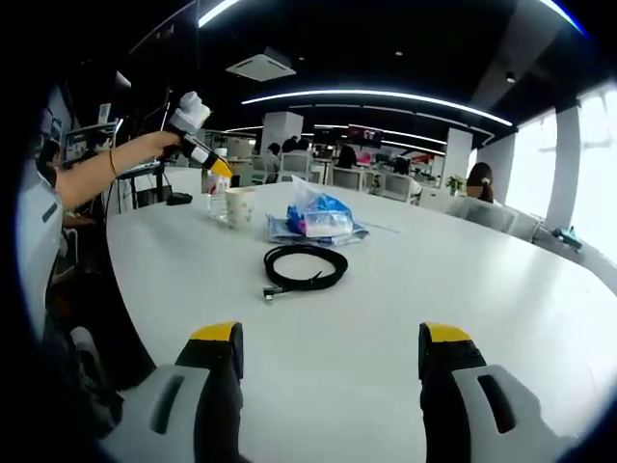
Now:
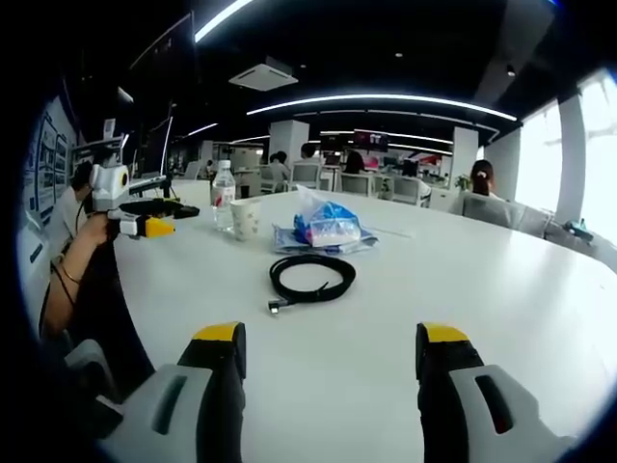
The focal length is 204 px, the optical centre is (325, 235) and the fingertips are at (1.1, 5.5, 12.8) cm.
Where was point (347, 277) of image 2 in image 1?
[340, 267]
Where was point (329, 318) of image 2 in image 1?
[323, 307]
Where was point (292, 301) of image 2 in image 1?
[286, 288]
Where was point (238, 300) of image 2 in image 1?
[231, 288]
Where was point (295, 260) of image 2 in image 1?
[288, 250]
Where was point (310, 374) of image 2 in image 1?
[307, 362]
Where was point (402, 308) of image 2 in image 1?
[394, 302]
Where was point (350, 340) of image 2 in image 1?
[344, 329]
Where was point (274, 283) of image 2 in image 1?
[268, 270]
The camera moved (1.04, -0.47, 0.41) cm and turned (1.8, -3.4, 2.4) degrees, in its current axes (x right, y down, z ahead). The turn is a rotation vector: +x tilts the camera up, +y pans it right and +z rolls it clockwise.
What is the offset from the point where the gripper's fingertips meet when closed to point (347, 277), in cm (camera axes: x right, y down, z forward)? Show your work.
In image 1: (340, 267)
Lens distortion: small
Corrected for the turn = (340, 267) rotated by (-1.8, 3.4, -2.4) degrees = (354, 273)
Shift in x = 354 - 347 = 7 px, too small to triangulate
Estimated depth ≈ 29.9 cm
Right of the camera ≈ 3.3 cm
Down from the camera ≈ 6.3 cm
From the fingertips = (right, down, depth) - fingertips = (3.3, 6.3, 29.9) - (1.1, 5.5, 12.8) = (2.2, 0.8, 17.1) cm
Would the fingertips close on that exact spot? no
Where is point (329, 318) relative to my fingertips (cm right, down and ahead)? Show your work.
In image 1: (323, 307)
Lens distortion: small
Corrected for the turn = (323, 307) rotated by (-1.8, 3.4, -2.4) degrees = (338, 314)
Shift in x = 338 - 329 = 9 px, too small to triangulate
Estimated depth ≈ 22.7 cm
Right of the camera ≈ 0.4 cm
Down from the camera ≈ 9.9 cm
From the fingertips = (right, down, depth) - fingertips = (0.4, 9.9, 22.7) - (1.1, 5.5, 12.8) = (-0.7, 4.4, 9.9) cm
Would the fingertips close on that exact spot? no
